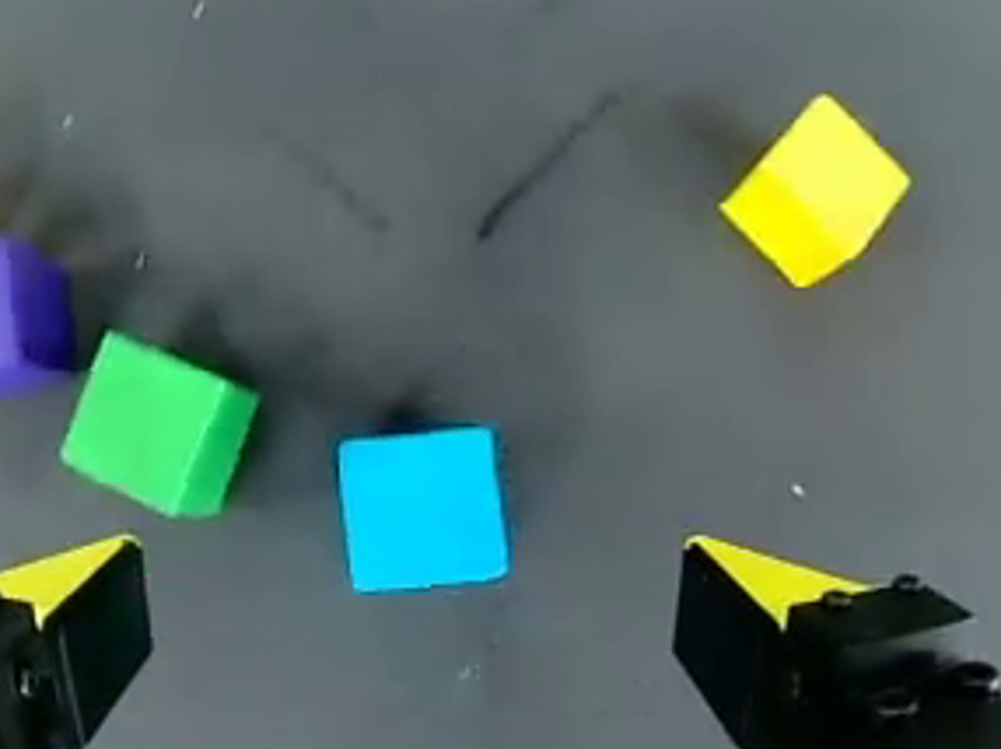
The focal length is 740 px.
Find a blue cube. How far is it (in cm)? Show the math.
Location: (421, 505)
Edge pixels: (340, 520), (500, 502)
Apparent size = √((500 − 340)² + (520 − 502)²) = 161 px
Real size ≈ 3.0 cm
Distance = focal length × real size ÷ apparent size = 740 × 3.0 ÷ 161 = 13.8 cm
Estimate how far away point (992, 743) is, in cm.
4.5
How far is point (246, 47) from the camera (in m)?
0.197
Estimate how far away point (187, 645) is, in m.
0.157
